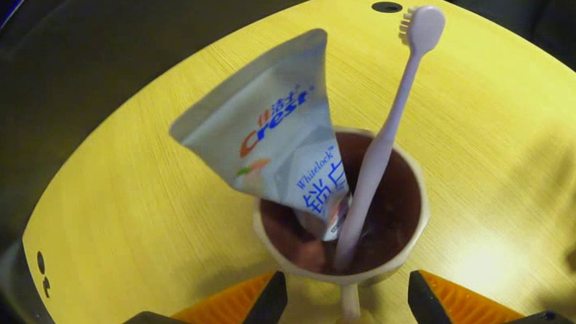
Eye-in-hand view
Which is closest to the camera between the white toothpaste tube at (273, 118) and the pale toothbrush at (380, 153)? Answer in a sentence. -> The white toothpaste tube is closest.
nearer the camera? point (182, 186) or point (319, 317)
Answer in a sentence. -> Point (319, 317) sits closer.
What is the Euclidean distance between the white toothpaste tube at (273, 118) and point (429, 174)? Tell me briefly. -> 183 mm
